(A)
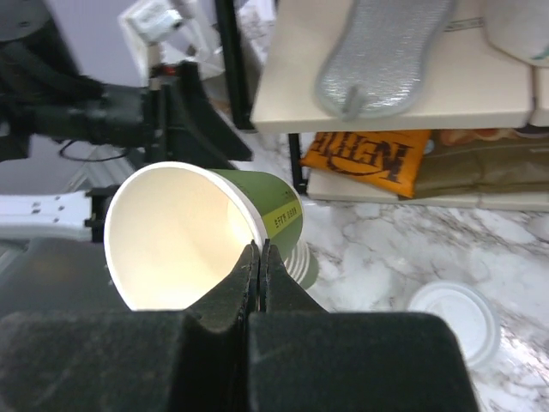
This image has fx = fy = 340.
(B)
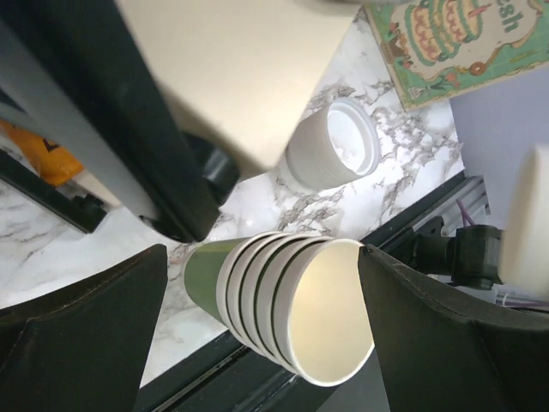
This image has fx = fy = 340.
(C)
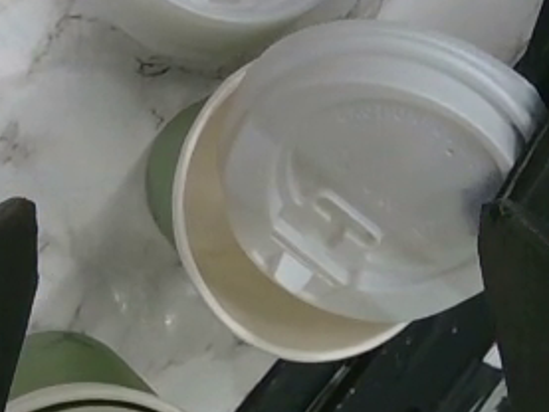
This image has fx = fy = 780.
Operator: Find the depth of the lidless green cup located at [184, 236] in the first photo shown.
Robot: 0.198 m
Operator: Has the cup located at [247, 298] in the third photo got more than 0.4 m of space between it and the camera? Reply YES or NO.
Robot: NO
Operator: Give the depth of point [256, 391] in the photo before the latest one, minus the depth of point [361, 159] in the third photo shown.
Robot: 0.181 m
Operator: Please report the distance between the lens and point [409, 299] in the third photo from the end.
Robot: 0.441 m
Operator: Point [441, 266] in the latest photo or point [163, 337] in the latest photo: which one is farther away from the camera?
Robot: point [163, 337] in the latest photo
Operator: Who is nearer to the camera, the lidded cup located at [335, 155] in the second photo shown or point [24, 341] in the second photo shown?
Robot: point [24, 341] in the second photo shown
